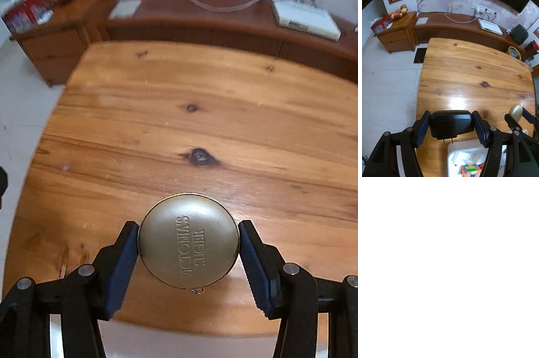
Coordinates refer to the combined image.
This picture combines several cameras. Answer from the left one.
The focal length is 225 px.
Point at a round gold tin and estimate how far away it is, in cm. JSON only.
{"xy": [189, 240], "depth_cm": 8.8}
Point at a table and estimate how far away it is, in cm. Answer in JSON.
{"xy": [222, 129], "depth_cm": 26.4}
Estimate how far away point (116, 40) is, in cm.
95.1
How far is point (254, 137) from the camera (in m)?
0.26
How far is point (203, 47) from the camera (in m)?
0.32
